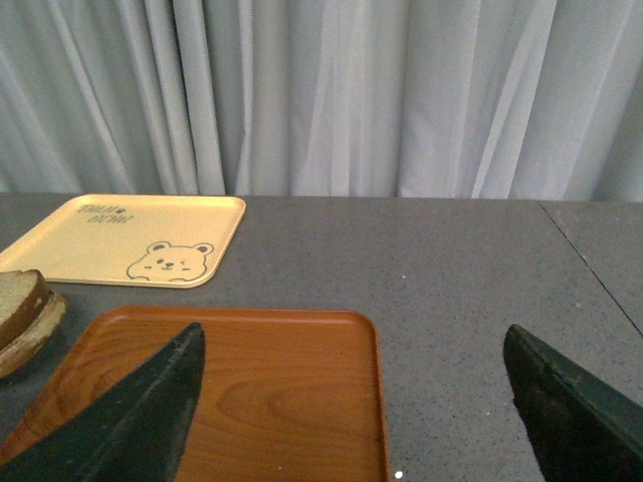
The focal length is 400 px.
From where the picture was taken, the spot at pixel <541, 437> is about 0.084 m away.
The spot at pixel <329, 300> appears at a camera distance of 0.478 m.
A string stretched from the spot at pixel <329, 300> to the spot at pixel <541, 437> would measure 0.396 m.
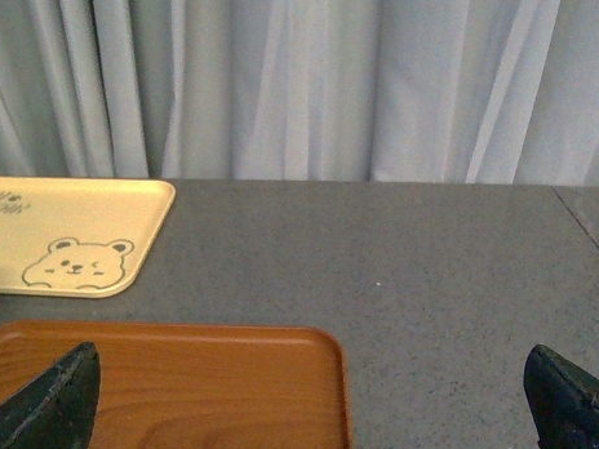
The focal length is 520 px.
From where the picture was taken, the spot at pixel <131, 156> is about 0.692 m away.
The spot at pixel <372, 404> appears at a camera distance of 0.388 m.
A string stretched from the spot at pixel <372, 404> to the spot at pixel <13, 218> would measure 0.485 m.
